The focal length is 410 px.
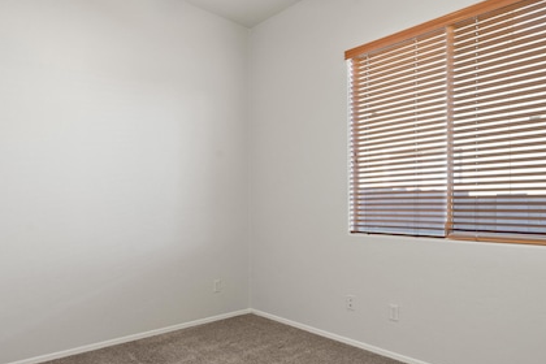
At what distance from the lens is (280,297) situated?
12.1 ft

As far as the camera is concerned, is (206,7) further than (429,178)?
Yes

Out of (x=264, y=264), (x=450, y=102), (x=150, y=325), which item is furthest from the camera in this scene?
(x=264, y=264)

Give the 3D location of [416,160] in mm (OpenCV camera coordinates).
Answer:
(961, -136, 2854)

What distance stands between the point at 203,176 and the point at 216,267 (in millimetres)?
852

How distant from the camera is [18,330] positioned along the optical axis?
2547mm

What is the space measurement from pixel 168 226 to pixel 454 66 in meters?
2.39

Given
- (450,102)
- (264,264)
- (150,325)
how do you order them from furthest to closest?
(264,264), (150,325), (450,102)

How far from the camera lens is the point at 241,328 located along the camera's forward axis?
345 centimetres

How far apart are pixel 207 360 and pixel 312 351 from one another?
0.77 meters

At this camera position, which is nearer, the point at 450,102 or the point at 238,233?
the point at 450,102

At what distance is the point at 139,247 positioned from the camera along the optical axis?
3.20 metres

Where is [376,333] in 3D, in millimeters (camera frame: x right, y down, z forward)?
(739, 1097, 2937)

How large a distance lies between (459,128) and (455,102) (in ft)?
0.54

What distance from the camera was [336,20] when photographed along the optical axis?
10.9 ft

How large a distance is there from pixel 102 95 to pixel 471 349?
3.02 m

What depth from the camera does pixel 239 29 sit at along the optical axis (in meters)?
4.06

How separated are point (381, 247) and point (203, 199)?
5.28 ft

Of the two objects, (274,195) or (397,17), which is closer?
(397,17)

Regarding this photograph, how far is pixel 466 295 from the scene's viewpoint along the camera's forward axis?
8.22 feet

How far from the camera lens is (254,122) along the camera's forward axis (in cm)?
403

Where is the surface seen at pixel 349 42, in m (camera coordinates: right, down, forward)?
(0.57, -1.05, 3.24)

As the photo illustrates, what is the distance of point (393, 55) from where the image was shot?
301 centimetres
